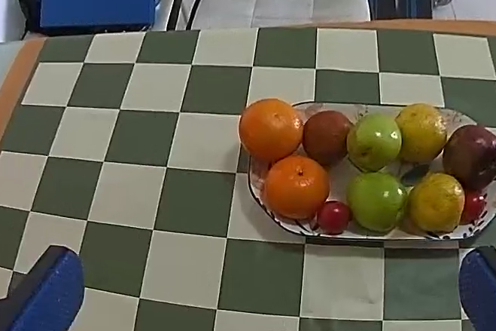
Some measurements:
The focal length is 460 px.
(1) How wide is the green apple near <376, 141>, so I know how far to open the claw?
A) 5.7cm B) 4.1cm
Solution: A) 5.7cm
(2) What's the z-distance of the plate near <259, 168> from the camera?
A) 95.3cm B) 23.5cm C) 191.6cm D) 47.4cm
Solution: D) 47.4cm
